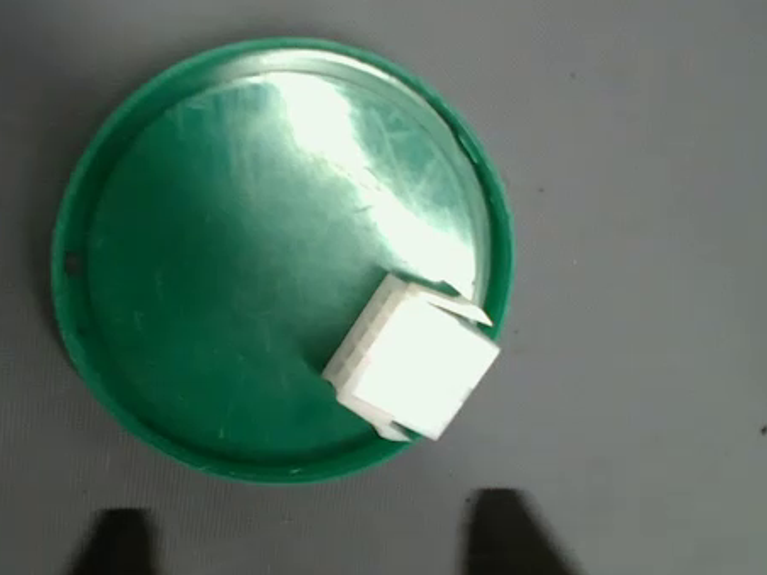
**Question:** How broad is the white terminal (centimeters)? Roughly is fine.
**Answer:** roughly 3 cm

